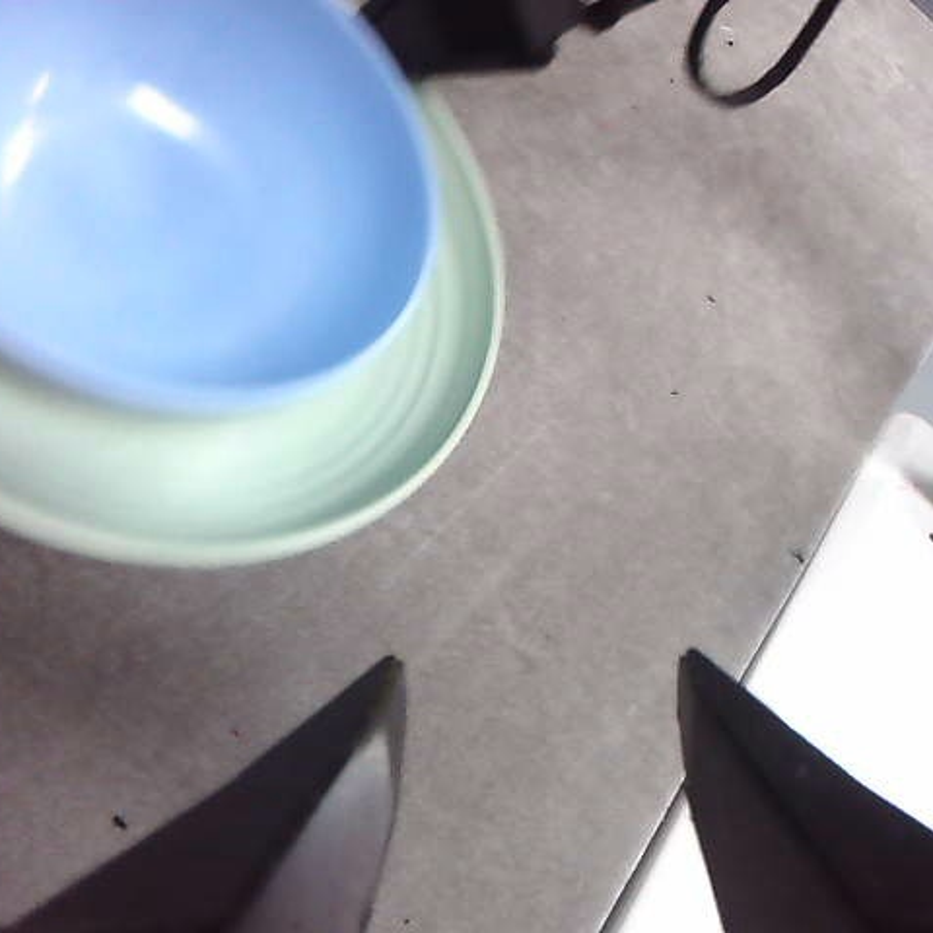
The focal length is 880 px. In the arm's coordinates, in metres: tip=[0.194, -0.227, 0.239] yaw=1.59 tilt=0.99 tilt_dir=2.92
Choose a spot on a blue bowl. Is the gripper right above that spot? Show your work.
Blue bowl: at (173, 195)
Where the gripper would land: (323, 902)
Error right in the image: about -0.087 m
Error up in the image: about 0.175 m
Image right, in the arm's axes = (cos(yaw), sin(yaw)) = (cos(1.59), sin(1.59)) = (-0.019, 1.000)
Image up, in the arm's axes = (-sin(yaw), cos(yaw)) = (-1.000, -0.019)
Move = error right * image right + error up * image up = -0.087 * (-0.019, 1.000) + 0.175 * (-1.000, -0.019) = (-0.173, -0.090) m
Target = tip + move = (0.194, -0.227) + (-0.173, -0.090) = (0.021, -0.317) m
Distance to move = sqrt((-0.173)^2 + (-0.090)^2) = 0.195 m
Lined up (within 0.02 m)? 0.195 >= 0.02, so no
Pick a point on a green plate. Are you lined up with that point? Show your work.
Green plate: at (88, 477)
Where the gripper would land: (323, 902)
Error right in the image: about -0.092 m
Error up in the image: about 0.095 m
Image right, in the arm's axes = (cos(yaw), sin(yaw)) = (cos(1.59), sin(1.59)) = (-0.019, 1.000)
Image up, in the arm's axes = (-sin(yaw), cos(yaw)) = (-1.000, -0.019)
Move = error right * image right + error up * image up = -0.092 * (-0.019, 1.000) + 0.095 * (-1.000, -0.019) = (-0.093, -0.094) m
Target = tip + move = (0.194, -0.227) + (-0.093, -0.094) = (0.101, -0.321) m
Distance to move = sqrt((-0.093)^2 + (-0.094)^2) = 0.132 m
Lined up (within 0.02 m)? 0.132 >= 0.02, so no
